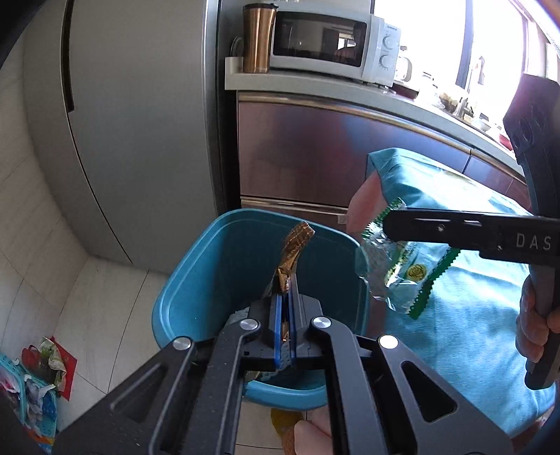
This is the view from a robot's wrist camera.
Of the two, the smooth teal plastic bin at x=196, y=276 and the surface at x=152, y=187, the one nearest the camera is the smooth teal plastic bin at x=196, y=276.
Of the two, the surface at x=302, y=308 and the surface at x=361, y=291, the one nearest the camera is the surface at x=302, y=308.
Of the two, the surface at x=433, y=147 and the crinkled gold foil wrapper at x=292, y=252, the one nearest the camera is the crinkled gold foil wrapper at x=292, y=252.
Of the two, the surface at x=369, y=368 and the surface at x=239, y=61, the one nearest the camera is the surface at x=369, y=368.
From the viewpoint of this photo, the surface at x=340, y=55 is 48 cm away.
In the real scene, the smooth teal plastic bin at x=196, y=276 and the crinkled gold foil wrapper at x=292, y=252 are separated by 16 cm, point to point.
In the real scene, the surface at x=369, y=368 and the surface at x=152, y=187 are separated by 65 cm, point to point.
